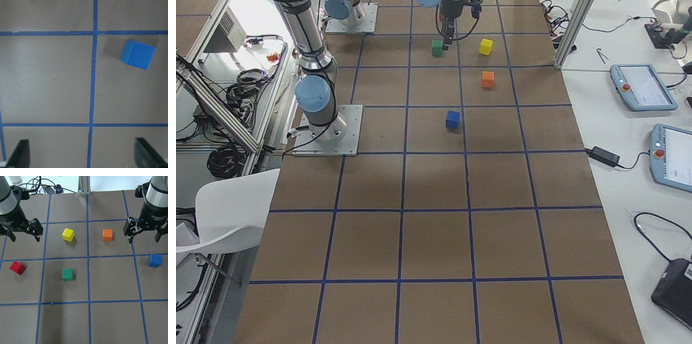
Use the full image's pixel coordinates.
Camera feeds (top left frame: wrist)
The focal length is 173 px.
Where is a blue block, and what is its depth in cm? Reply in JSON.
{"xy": [138, 54], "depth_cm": 35.7}
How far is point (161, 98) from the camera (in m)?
0.440
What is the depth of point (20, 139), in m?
0.481
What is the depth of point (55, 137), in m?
0.477
